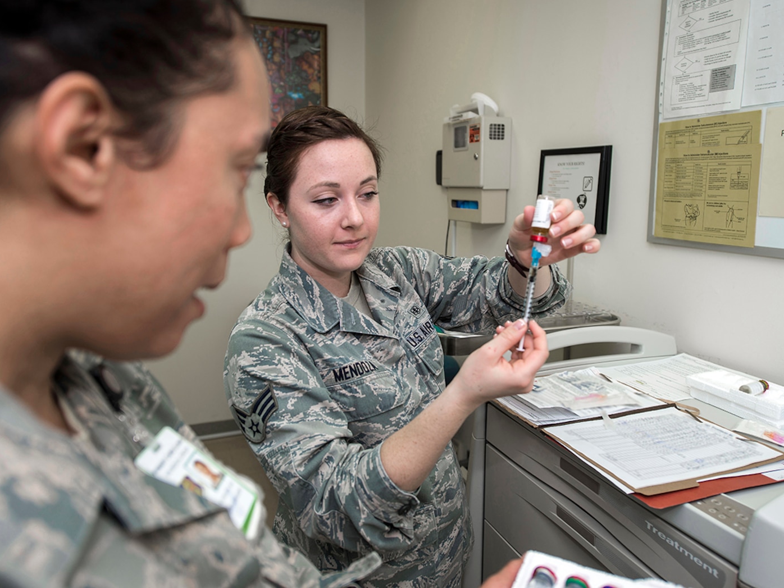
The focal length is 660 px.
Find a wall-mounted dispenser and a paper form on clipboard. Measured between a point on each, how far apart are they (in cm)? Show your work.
Wall-mounted dispenser: at (476, 161), depth ≈ 152.6 cm
Paper form on clipboard: at (662, 449), depth ≈ 75.6 cm
Gap in the image plane ≈ 49.2 cm
Depth gap = 152.6 - 75.6 = 77.0 cm
Distance = sqrt(gap in the image plane^2 + depth gap^2) = sqrt(49.2^2 + 77.0^2) = 91.4 cm
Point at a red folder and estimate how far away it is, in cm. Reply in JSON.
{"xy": [712, 488], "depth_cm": 67.3}
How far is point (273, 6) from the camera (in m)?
2.212
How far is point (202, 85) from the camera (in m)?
0.402
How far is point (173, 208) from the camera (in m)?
0.399
